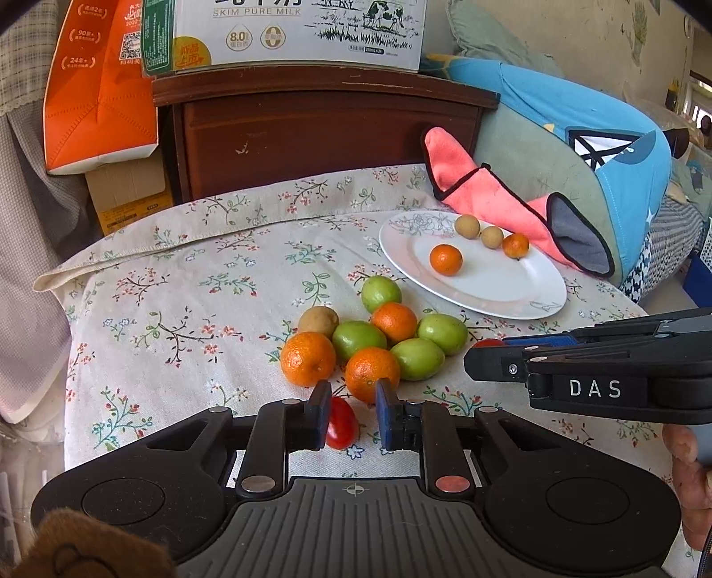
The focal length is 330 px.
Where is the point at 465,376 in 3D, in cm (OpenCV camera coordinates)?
(7.4, 4.7, 21.6)

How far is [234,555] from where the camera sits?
4.1 cm

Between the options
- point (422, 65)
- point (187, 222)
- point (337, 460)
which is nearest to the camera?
point (337, 460)

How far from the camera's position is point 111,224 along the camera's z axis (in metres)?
0.398

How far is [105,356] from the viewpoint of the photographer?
0.193 metres

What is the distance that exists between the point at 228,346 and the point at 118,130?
1.091ft

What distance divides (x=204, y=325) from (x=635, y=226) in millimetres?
492

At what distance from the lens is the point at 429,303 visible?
270 mm

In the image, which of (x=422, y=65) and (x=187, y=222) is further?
(x=422, y=65)

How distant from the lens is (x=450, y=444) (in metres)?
0.076

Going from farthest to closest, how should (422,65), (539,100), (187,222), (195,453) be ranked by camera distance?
1. (422,65)
2. (539,100)
3. (187,222)
4. (195,453)

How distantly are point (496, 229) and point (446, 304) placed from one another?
143mm

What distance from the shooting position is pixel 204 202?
1.042 ft

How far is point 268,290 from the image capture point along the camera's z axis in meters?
0.265

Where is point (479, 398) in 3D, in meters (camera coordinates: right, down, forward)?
(0.080, 0.059, 0.201)

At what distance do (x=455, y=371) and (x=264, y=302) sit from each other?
152 mm

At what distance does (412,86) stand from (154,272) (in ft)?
1.207

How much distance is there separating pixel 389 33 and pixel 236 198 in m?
0.315

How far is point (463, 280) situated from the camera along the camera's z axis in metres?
0.298

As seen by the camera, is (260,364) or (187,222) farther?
(187,222)

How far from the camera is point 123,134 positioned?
0.298 m

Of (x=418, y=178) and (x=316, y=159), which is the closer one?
(x=316, y=159)

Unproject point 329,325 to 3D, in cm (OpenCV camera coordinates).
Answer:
(-1.8, 1.1, 21.3)
